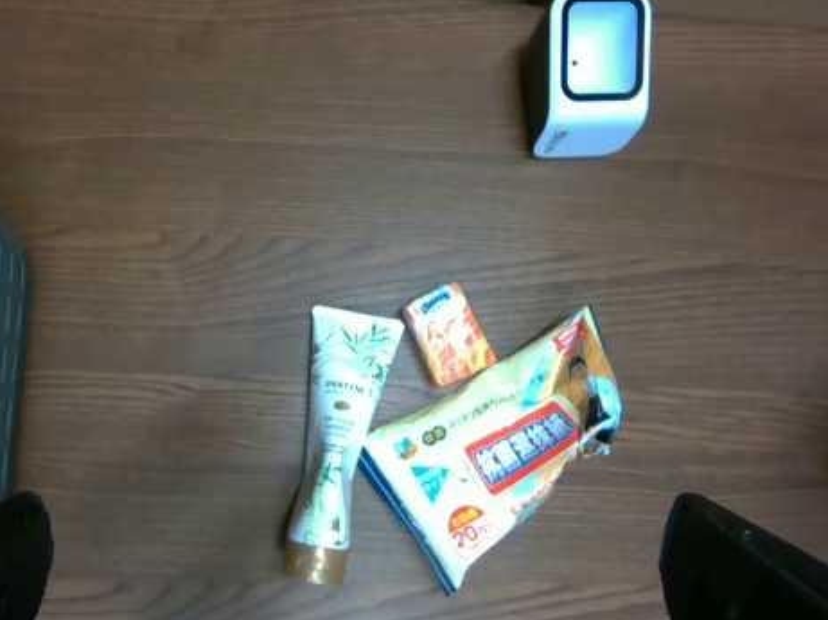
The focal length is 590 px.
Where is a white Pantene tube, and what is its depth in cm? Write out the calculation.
Position in the image: (352, 336)
Opposite edges: (312, 582), (359, 314)
Size in the image = sqrt((359 - 312)^2 + (582 - 314)^2) = 272 px
Actual size ≈ 20.9 cm
Depth = focal length * actual size / size in the image = 590 * 20.9 / 272 = 45.3 cm
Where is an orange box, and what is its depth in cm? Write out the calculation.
Position in the image: (440, 318)
Opposite edges: (428, 295), (468, 375)
Size in the image = sqrt((468 - 428)^2 + (375 - 295)^2) = 89 px
Actual size ≈ 7.4 cm
Depth = focal length * actual size / size in the image = 590 * 7.4 / 89 = 49.1 cm
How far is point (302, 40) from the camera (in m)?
0.548
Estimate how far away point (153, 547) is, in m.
0.460
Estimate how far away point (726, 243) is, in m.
0.549
